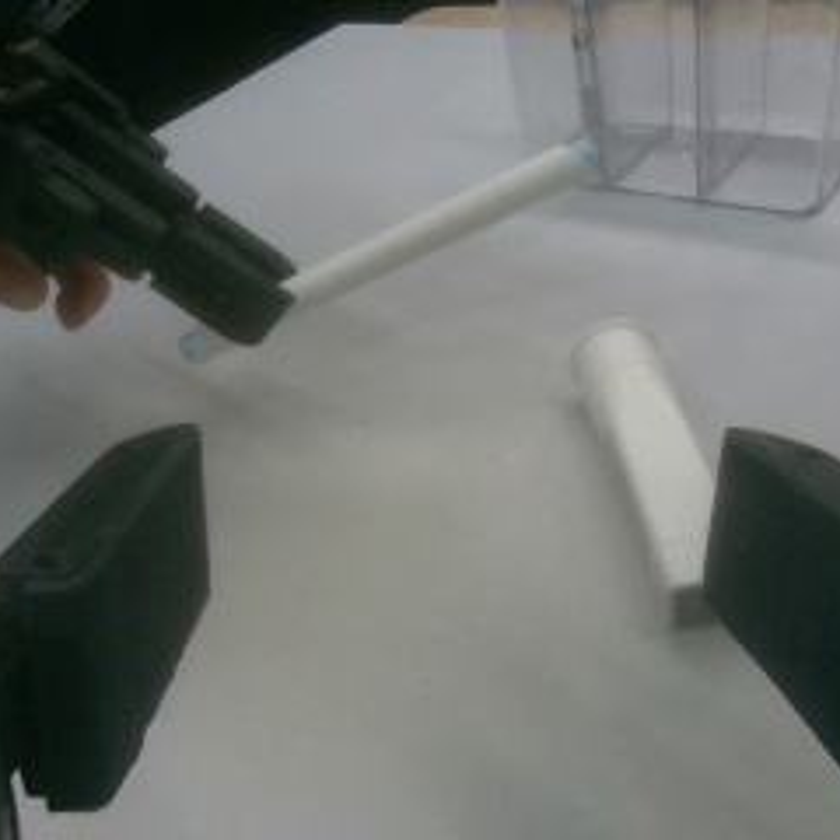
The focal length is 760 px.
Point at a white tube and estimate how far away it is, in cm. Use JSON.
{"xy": [638, 418], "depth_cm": 19.8}
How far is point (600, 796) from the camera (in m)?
0.155
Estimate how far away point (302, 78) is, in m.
0.552
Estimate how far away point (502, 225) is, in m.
0.330
